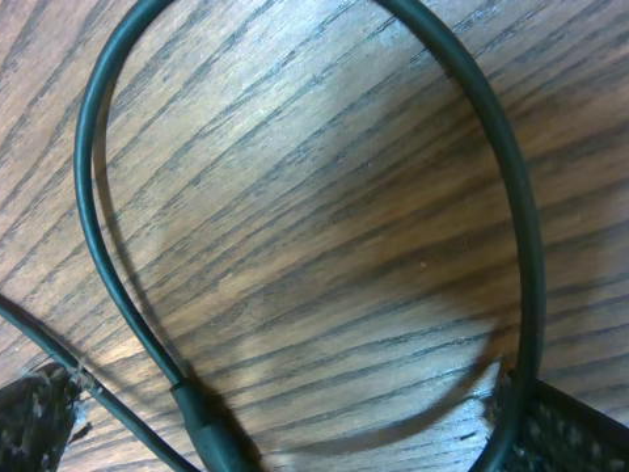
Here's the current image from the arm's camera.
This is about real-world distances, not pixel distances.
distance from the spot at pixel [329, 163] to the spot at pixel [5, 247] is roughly 10.6cm
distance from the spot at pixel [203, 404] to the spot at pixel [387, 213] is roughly 7.7cm
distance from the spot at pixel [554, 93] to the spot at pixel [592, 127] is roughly 0.9cm
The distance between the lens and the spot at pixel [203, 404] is 12.1cm.
